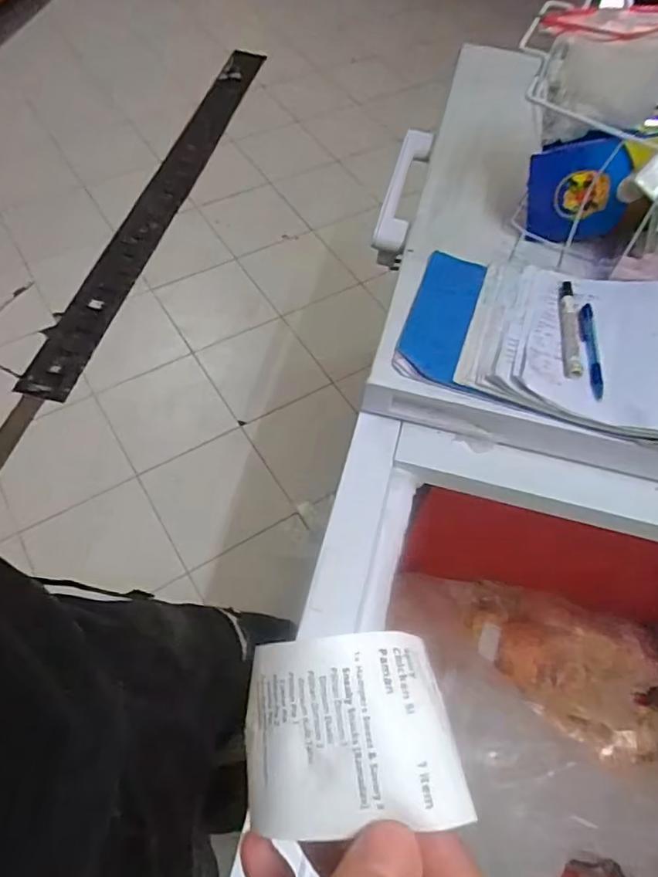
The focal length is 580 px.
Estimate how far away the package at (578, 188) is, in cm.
71.7
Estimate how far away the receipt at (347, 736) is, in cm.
18.6
